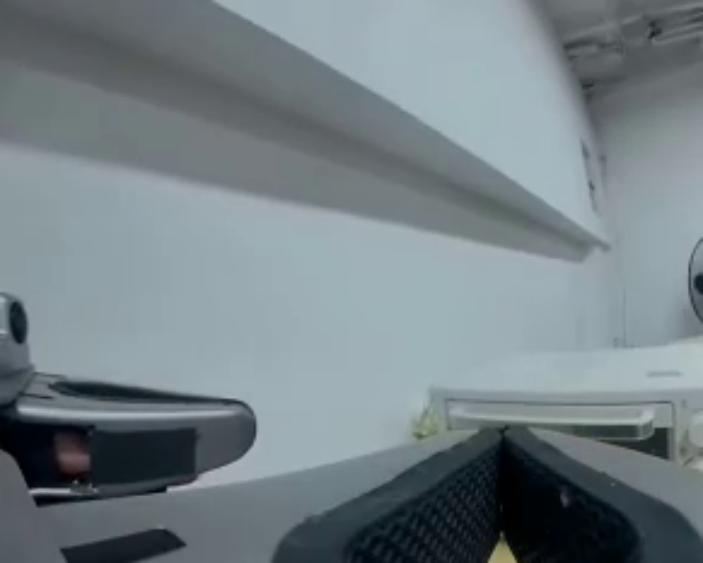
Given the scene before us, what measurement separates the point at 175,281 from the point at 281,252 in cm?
17.2

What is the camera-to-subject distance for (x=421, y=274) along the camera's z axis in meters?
0.869

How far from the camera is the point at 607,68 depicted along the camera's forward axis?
240.5 centimetres

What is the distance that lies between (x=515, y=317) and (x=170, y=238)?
1.153 m

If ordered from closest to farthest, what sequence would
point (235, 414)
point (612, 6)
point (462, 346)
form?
point (235, 414) → point (462, 346) → point (612, 6)

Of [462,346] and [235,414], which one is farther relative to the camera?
[462,346]

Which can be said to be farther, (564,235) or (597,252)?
(597,252)

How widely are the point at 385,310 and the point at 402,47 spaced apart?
52.1cm

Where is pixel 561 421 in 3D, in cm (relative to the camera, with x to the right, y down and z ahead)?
(24.9, 18.5, 39.1)

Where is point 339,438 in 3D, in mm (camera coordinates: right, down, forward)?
(-32, 275, 648)

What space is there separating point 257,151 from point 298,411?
16.15 inches

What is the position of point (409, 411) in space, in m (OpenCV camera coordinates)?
(0.114, 0.285, 0.782)

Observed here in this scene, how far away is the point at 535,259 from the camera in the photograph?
148.1cm

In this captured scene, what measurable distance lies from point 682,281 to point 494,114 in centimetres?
261.7

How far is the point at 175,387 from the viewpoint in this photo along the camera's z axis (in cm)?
47.3

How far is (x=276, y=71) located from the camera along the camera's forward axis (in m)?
0.498

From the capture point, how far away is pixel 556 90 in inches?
66.76

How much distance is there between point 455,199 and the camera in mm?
1018

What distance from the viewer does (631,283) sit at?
249.1 cm

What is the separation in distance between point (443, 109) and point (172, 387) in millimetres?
674

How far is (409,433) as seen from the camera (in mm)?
777

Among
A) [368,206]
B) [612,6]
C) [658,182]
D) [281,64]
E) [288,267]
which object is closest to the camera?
[281,64]

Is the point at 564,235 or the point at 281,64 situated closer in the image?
the point at 281,64
